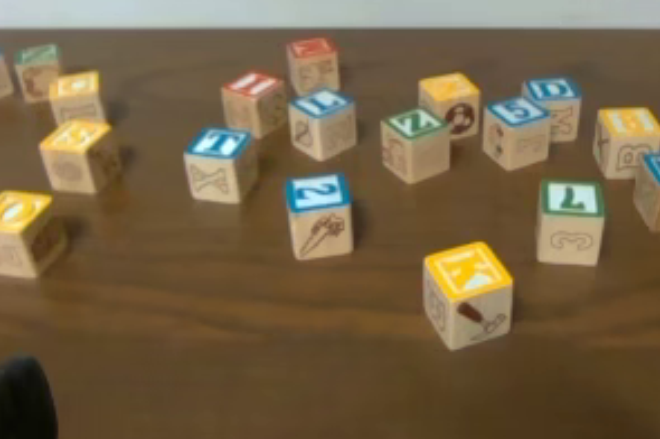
Which way the wooden cube at column 468, row 285 moves to reach the yellow-faced cube at column 627, row 126, left or right in the image: right.
In image terms, the vertical direction the yellow-faced cube at column 627, row 126 must move to reach the wooden cube at column 468, row 285 is down.
